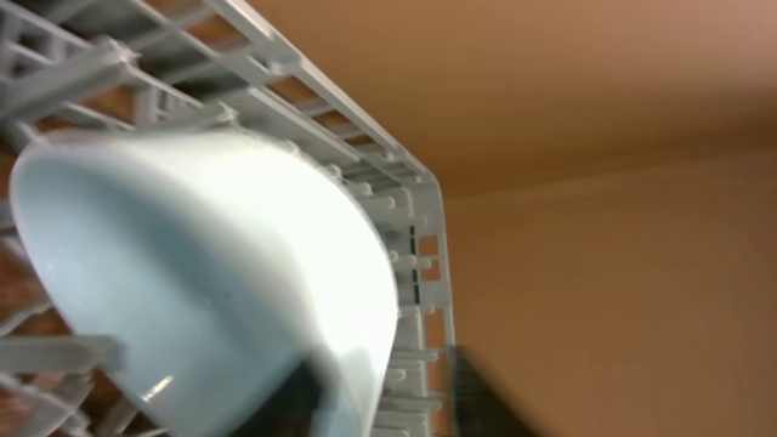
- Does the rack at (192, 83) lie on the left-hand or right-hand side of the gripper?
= left
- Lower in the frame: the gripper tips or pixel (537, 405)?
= pixel (537, 405)
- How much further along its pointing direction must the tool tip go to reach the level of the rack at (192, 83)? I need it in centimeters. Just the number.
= 18.9
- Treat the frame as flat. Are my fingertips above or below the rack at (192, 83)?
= below
